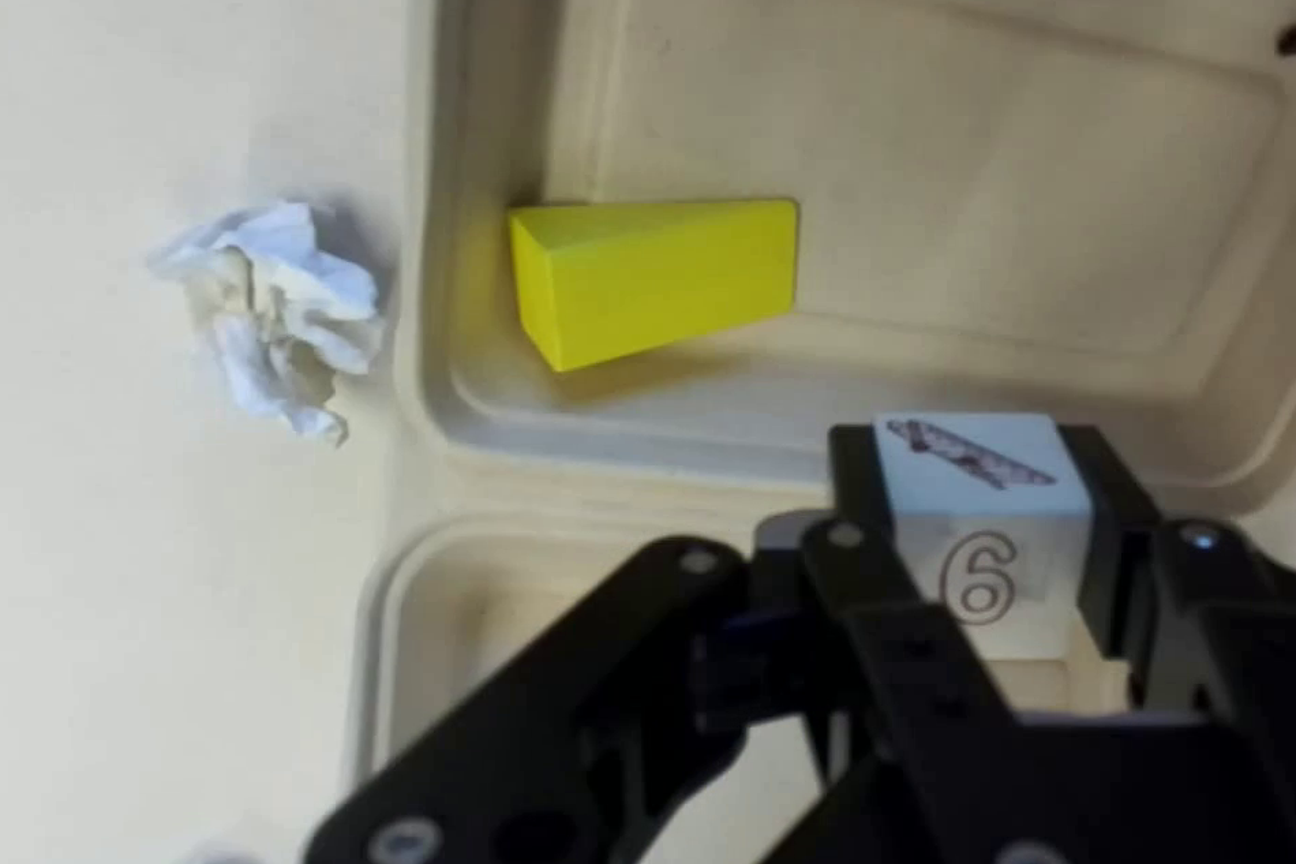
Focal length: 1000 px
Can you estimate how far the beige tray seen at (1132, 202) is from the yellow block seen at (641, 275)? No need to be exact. 12 centimeters
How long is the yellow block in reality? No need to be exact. 6 centimeters
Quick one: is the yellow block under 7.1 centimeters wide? yes
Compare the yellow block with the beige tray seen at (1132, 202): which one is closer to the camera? the yellow block
